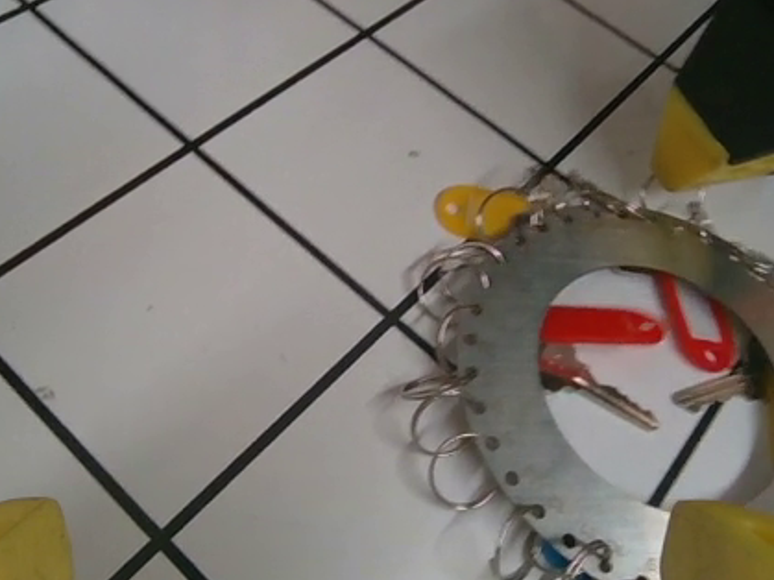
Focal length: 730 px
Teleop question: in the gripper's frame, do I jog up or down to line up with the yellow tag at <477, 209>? You'd move down.
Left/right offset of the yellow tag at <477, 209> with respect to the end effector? 4.3 centimeters to the right, roughly.
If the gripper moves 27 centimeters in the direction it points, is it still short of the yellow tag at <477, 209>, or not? No.
